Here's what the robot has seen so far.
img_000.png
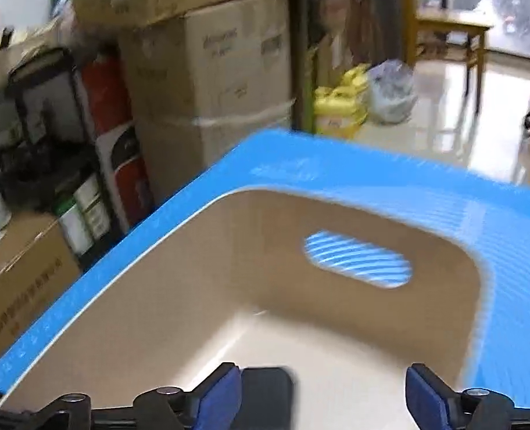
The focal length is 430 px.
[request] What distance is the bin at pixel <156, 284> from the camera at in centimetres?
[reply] 28.8 cm
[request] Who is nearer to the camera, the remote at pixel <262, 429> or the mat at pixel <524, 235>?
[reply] The remote
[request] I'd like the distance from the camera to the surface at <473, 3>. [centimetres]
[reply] 253.8 cm
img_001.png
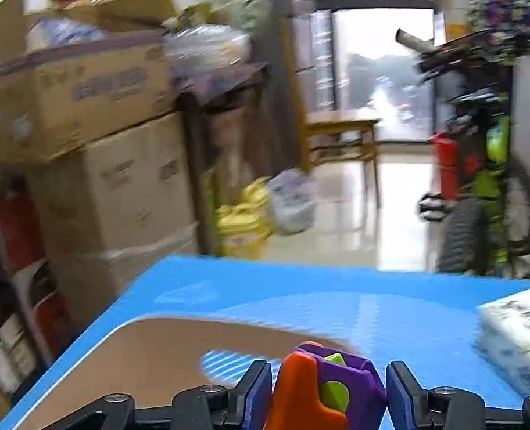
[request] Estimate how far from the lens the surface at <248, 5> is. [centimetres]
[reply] 169.1 cm
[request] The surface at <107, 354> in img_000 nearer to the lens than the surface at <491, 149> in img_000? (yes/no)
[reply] Yes
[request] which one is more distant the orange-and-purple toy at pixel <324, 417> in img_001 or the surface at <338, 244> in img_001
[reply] The surface at <338, 244> in img_001
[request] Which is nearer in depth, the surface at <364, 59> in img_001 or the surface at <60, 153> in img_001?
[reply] The surface at <60, 153> in img_001
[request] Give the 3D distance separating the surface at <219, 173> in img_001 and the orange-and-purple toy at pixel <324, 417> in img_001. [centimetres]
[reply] 151.3 cm
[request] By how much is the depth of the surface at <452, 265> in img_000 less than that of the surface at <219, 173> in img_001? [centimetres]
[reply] 133.6 cm
